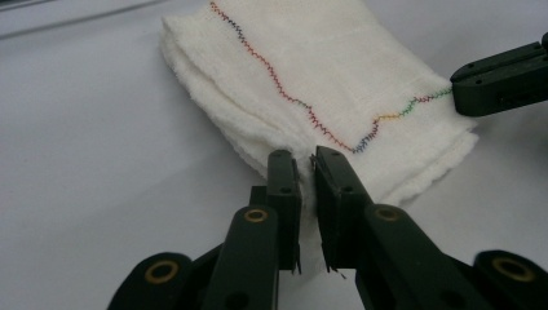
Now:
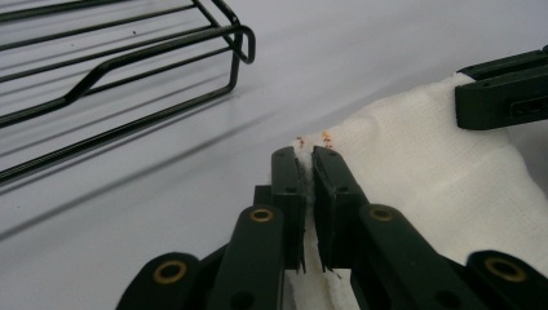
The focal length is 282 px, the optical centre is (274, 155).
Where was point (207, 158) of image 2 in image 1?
[132, 17]
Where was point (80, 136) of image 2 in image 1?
out of view
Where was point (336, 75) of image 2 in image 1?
out of view
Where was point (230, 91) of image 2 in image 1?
out of view
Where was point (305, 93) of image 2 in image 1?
out of view
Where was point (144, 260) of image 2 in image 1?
[69, 79]
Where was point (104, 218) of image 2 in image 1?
[35, 49]
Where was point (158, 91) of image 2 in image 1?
out of view
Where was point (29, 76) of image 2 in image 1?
out of view
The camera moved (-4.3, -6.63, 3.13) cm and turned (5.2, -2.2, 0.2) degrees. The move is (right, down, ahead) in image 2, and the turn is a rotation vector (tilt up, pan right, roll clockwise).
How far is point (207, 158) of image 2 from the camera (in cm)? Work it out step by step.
Match in image 1: (132, 17)
Lens distortion: small
Without the rotation = (132, 17) rotated by (-5.2, 2.2, -0.2) degrees = (150, 50)
Shift in y = 50 − 158 = -108 px
Pixels from centre = 50 − 155 = -105 px
Depth = (focal length × move down − pixels from centre × move ahead) ÷ shift = (282 × (-6.63) − (-105) × 3.13) ÷ (-108) = (-1869.66 − (-328.65)) ÷ (-108) = -1541.01 ÷ (-108) = 14.3 cm
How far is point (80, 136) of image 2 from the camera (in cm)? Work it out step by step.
Match in image 1: out of view, so can't triangulate
Depth by eye ≈ 13.5 cm
